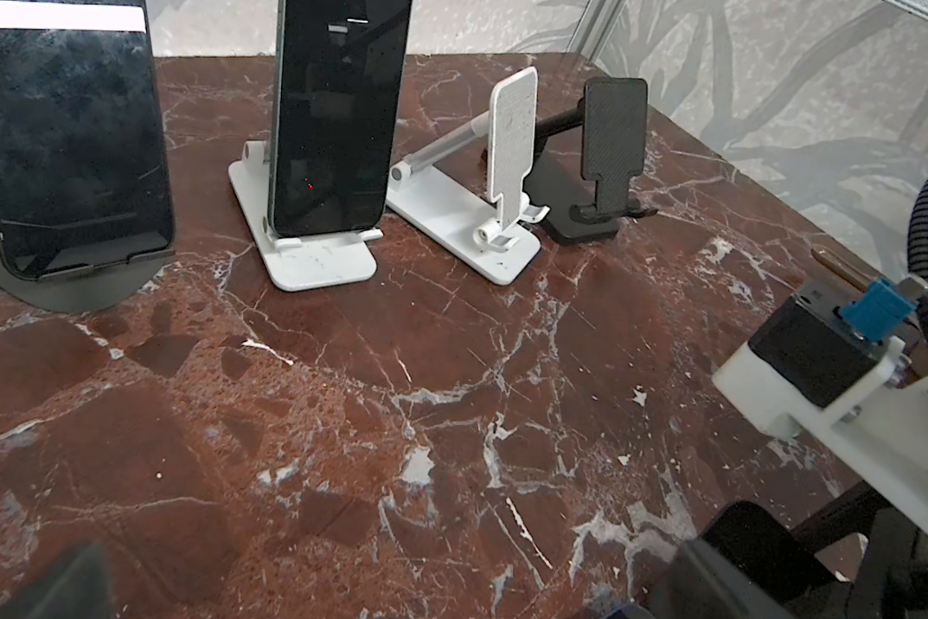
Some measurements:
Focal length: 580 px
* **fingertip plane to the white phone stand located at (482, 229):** 0.279 meters.
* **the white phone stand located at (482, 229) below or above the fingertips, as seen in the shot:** Above.
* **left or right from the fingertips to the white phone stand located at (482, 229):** Right.
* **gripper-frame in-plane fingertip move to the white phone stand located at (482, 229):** 0.060 meters to the right, 0.076 meters down.
